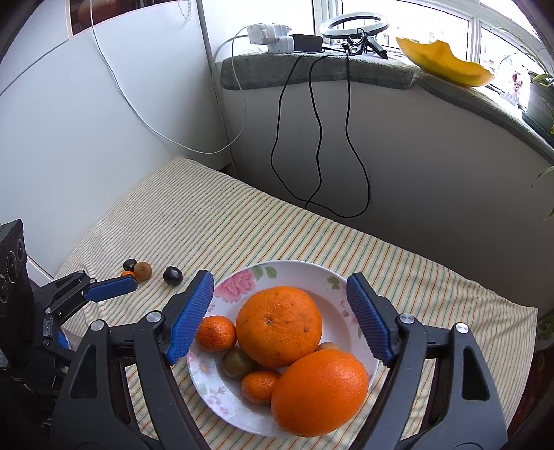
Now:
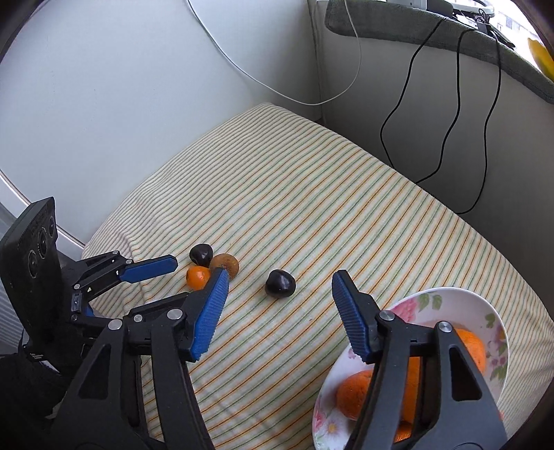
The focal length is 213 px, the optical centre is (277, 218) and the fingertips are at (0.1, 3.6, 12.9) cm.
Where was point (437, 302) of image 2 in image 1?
[271, 272]
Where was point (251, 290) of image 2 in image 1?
[159, 283]
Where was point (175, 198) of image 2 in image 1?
[117, 233]
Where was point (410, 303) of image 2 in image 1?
[245, 273]
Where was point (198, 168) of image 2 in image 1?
[131, 211]
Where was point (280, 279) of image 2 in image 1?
[172, 271]
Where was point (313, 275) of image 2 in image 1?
[194, 269]
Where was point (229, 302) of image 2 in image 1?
[147, 293]
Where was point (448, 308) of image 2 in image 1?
[285, 276]
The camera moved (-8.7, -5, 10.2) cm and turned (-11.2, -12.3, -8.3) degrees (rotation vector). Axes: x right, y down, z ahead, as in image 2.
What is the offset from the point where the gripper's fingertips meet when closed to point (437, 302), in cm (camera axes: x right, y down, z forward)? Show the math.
In image 1: (271, 272)
Lens distortion: too large to triangulate
Estimated depth ≈ 12.0 cm
Right of the camera ≈ 12.3 cm
Down from the camera ≈ 6.5 cm
From the fingertips = (right, down, depth) - fingertips = (12.3, 6.5, 12.0) - (0.1, 3.6, 12.9) = (12.2, 2.9, -0.9) cm
Would the fingertips close on that exact spot? no
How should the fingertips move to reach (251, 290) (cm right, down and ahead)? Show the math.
In image 1: (159, 283)
Lens distortion: too large to triangulate
Estimated depth ≈ 18.9 cm
Right of the camera ≈ -2.4 cm
Down from the camera ≈ 6.7 cm
From the fingertips = (right, down, depth) - fingertips = (-2.4, 6.7, 18.9) - (0.1, 3.6, 12.9) = (-2.5, 3.1, 6.0) cm
Would the fingertips close on that exact spot? no
